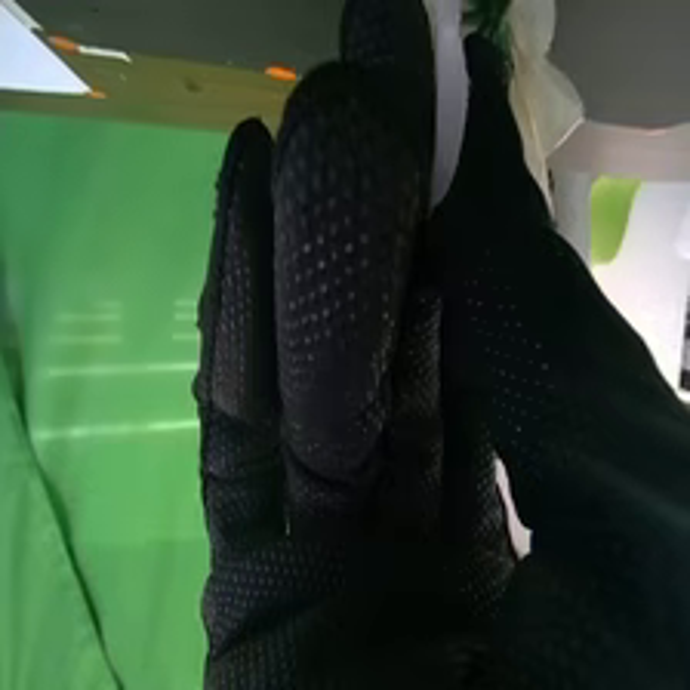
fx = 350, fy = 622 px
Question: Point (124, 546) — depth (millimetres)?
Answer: Roughly 1141 mm from the viewpoint.

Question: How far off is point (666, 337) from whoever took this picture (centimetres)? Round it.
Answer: 239 cm, roughly.

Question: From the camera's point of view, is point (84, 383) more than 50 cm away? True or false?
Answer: true

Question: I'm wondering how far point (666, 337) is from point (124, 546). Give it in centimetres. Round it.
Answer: Close to 322 cm.

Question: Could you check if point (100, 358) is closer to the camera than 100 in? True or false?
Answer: true

